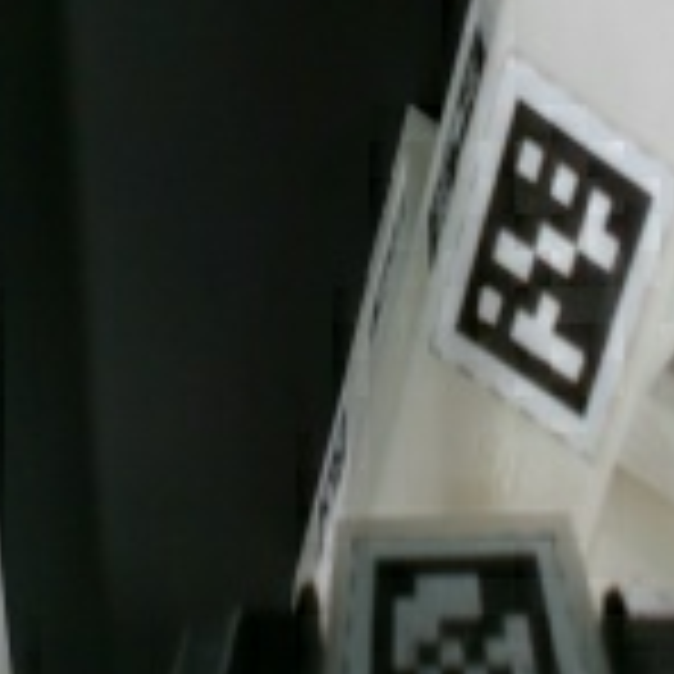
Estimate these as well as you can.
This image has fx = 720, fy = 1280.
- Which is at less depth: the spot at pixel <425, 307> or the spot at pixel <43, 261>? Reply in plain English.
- Of the spot at pixel <425, 307> and the spot at pixel <43, 261>, the lower depth value goes to the spot at pixel <425, 307>.
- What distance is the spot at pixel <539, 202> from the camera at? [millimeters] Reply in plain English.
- From where the picture was taken, the spot at pixel <539, 202> is about 90 mm away.
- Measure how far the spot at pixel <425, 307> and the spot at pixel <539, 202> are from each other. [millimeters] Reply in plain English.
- From the spot at pixel <425, 307> to the spot at pixel <539, 202> it is 17 mm.
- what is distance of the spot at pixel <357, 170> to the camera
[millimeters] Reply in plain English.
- The spot at pixel <357, 170> sits 197 mm from the camera.
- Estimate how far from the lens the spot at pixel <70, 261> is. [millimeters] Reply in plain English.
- Seen from the camera, the spot at pixel <70, 261> lies at a depth of 212 mm.
